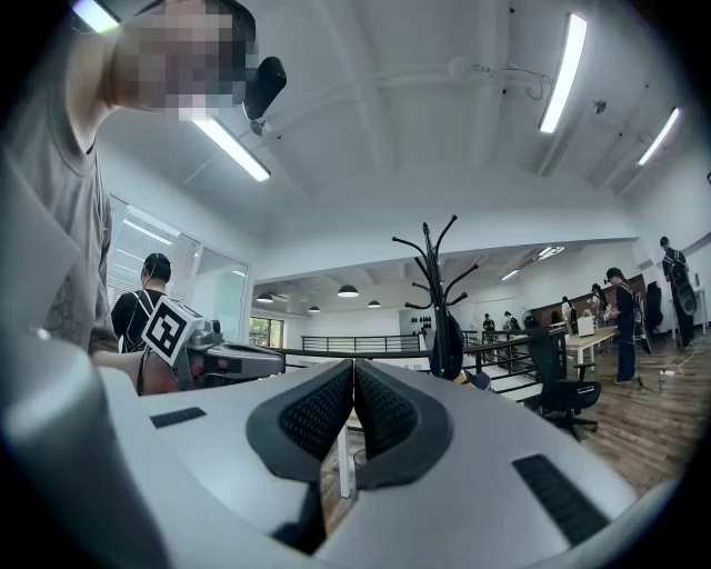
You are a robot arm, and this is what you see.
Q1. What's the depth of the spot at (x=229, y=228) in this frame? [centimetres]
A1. about 232.8 centimetres

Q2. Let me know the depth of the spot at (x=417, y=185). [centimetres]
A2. about 233.8 centimetres

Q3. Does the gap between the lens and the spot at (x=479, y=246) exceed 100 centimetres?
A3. yes

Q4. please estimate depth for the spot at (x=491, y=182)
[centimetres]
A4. about 197.9 centimetres

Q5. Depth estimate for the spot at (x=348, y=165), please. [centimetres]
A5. about 230.2 centimetres

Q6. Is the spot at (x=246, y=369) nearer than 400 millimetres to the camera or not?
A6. yes

